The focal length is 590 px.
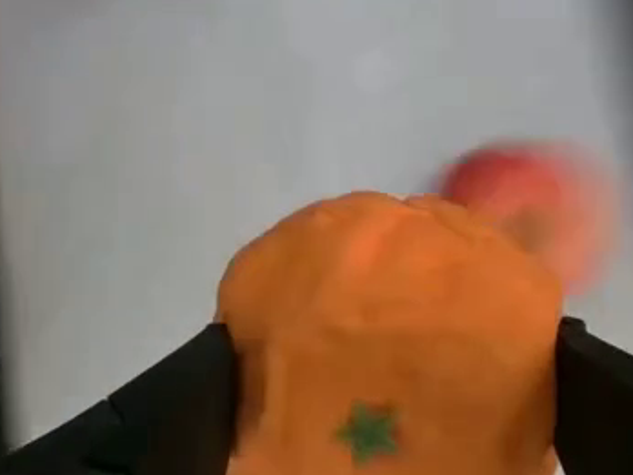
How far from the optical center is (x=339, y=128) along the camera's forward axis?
318 millimetres

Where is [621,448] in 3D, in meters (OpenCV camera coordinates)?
(0.041, 0.028, 0.076)

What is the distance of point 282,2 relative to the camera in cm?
33.3

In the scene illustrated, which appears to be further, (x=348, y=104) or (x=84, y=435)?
(x=348, y=104)

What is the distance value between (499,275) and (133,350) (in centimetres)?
27.3

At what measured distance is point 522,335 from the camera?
8.8 cm

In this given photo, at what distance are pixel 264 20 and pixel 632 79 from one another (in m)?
0.197

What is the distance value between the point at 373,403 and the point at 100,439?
3.9 centimetres

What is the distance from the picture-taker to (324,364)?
0.286ft

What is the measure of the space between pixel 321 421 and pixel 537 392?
1.32 inches

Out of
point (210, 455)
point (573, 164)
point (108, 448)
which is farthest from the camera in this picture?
point (573, 164)

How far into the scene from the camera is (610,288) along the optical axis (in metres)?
0.278

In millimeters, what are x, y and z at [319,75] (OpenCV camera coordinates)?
(2, -88, 324)

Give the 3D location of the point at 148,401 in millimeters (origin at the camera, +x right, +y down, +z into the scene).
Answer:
(-21, 20, 74)

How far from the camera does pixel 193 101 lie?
1.105ft

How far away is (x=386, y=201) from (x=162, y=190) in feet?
0.827

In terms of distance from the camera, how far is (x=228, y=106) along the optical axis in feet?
1.090

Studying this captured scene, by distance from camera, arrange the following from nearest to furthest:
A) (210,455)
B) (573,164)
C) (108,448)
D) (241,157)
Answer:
1. (108,448)
2. (210,455)
3. (573,164)
4. (241,157)

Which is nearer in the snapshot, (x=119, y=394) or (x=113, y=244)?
(x=119, y=394)

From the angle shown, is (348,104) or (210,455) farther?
(348,104)

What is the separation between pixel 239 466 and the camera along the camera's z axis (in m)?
0.094

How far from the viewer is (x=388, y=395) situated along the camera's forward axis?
87 mm
